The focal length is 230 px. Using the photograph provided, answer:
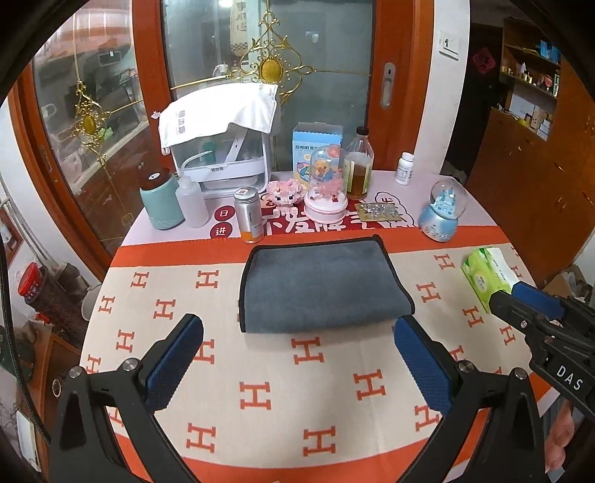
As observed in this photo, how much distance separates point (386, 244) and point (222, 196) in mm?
455

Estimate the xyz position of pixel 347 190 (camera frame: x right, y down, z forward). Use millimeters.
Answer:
(137, -162, 582)

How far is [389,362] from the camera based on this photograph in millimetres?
318

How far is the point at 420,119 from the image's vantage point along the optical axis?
23.16 inches

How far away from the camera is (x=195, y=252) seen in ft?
1.571

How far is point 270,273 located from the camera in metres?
0.428

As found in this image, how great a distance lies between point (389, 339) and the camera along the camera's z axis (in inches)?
13.61

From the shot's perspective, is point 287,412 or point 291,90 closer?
point 287,412

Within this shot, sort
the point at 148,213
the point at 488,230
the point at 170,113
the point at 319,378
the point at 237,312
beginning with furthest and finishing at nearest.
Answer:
the point at 488,230 > the point at 148,213 > the point at 170,113 > the point at 237,312 > the point at 319,378

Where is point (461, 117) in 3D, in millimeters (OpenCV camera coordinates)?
(2149, -1742, 2002)

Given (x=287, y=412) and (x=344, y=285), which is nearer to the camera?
(x=287, y=412)

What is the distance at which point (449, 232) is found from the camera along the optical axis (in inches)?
18.12

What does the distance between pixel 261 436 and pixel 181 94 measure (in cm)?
82.5

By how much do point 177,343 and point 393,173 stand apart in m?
0.809

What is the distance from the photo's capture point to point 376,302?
0.369m

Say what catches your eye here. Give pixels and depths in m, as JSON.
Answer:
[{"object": "silver can", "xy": [248, 215], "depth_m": 0.444}, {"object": "grey towel", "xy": [320, 286], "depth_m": 0.408}, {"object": "pink dome", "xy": [326, 186], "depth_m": 0.511}, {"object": "mint cup", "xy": [161, 203], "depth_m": 0.473}, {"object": "orange-and-cream H-pattern cloth", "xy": [260, 401], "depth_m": 0.283}, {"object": "blue snow globe", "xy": [443, 210], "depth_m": 0.455}]

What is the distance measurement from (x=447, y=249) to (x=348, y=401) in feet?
1.395

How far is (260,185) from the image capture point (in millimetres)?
609
